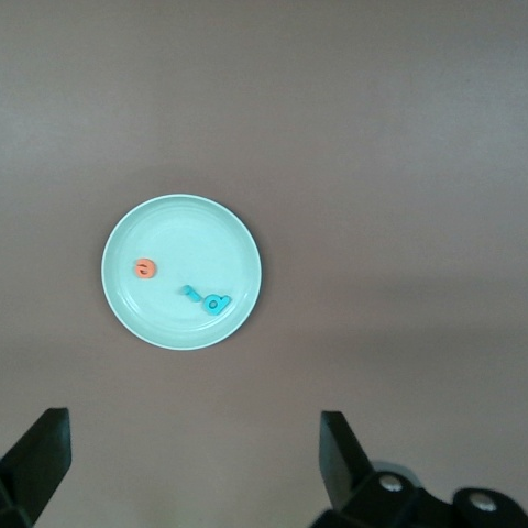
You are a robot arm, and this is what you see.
Q1. How far is the blue plate at x=200, y=294 in front of your fingers, counting only the direction they point?
A1. Estimated 39.0 cm.

Q2. Can you confirm the jaws are lined up with the blue plate at x=200, y=294 to within 5 cm? Reply YES or NO.
A2. YES.

